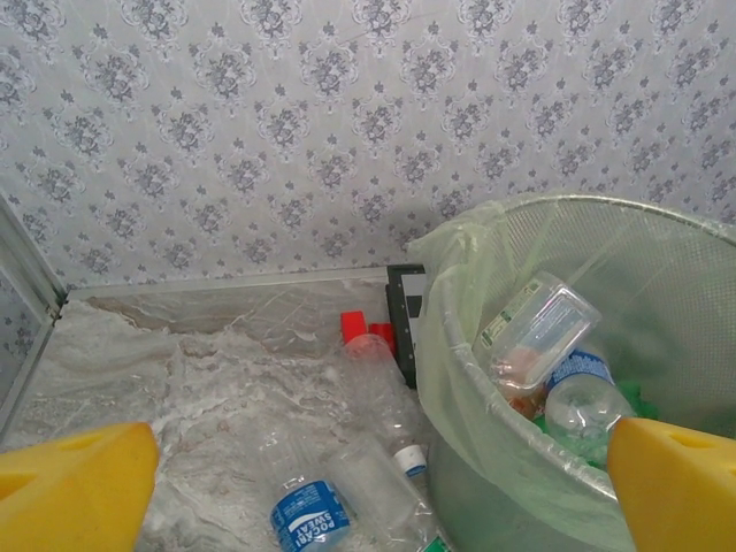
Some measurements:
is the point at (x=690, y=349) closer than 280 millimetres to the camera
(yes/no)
No

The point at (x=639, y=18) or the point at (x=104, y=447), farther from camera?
point at (x=639, y=18)

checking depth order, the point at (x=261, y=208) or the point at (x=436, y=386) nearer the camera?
point at (x=436, y=386)

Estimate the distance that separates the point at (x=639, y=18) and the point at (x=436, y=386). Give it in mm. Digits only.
515

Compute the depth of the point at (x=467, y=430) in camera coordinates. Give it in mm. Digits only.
268

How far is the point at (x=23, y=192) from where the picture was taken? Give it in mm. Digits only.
563

